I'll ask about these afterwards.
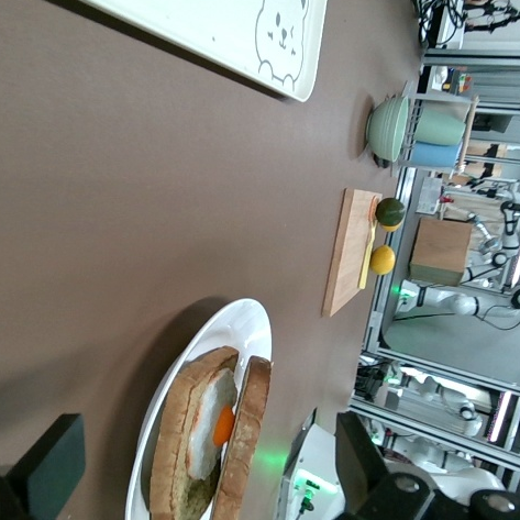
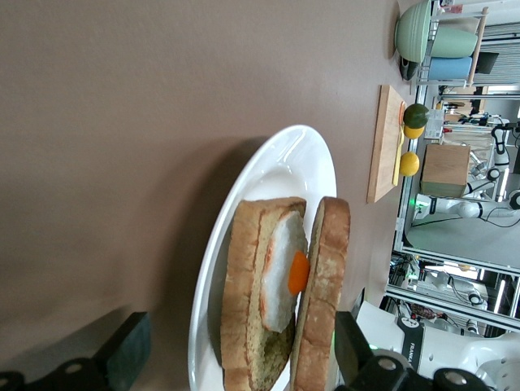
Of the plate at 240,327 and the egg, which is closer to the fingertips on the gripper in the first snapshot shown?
The egg.
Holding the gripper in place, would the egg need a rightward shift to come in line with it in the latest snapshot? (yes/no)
No.
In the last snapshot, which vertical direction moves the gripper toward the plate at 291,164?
Up.
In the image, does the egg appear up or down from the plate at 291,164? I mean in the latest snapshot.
Down.
